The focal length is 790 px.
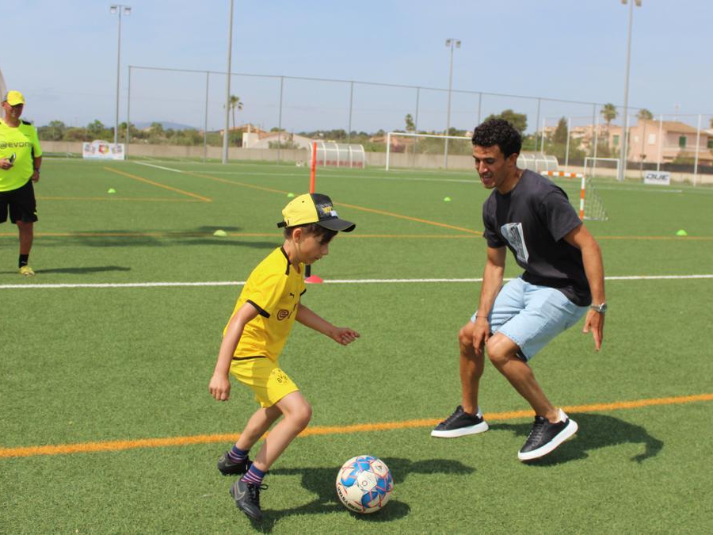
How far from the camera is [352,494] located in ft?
12.1

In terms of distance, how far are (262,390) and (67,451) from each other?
4.38 ft

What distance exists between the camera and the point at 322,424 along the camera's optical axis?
15.9 ft

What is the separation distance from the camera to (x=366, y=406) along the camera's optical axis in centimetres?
517

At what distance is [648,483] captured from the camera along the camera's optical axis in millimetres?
4108

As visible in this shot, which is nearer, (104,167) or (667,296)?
(667,296)

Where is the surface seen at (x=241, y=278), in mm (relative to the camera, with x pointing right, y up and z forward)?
(-1385, -134, 9628)

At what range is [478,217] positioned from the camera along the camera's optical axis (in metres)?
19.3

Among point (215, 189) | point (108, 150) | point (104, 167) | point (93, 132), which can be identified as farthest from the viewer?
point (93, 132)

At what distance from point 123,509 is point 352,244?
963 cm

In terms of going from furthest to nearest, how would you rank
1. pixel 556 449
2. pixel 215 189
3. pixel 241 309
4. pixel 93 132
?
pixel 93 132
pixel 215 189
pixel 556 449
pixel 241 309

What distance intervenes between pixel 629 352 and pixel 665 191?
117 ft

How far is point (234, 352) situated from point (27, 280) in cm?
612

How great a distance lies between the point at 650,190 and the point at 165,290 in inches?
1390

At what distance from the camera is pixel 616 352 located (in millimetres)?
6720

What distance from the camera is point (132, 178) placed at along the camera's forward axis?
1199 inches

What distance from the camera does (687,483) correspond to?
13.5ft

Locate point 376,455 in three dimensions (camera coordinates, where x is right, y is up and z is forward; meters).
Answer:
(0.11, -1.05, 4.42)

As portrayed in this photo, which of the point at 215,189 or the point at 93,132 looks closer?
the point at 215,189

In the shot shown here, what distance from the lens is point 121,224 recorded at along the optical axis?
1486 centimetres

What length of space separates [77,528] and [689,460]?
3236 mm

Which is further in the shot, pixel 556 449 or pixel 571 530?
pixel 556 449

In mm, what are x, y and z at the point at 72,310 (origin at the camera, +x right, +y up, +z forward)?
(-2653, -401, 7570)
